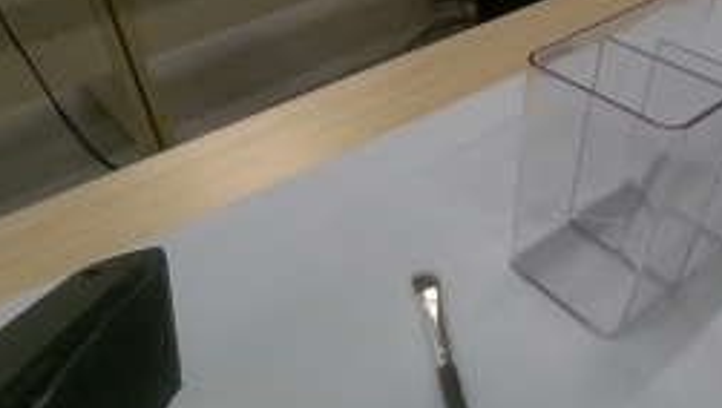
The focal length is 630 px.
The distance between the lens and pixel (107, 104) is 152 cm.
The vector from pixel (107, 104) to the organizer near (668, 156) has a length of 152 cm.
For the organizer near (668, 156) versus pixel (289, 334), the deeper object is pixel (289, 334).
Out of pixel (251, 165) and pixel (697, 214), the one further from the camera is pixel (251, 165).
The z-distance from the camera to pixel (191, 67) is 154 cm.
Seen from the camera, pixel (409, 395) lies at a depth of 23 cm.
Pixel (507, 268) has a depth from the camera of 27 cm.
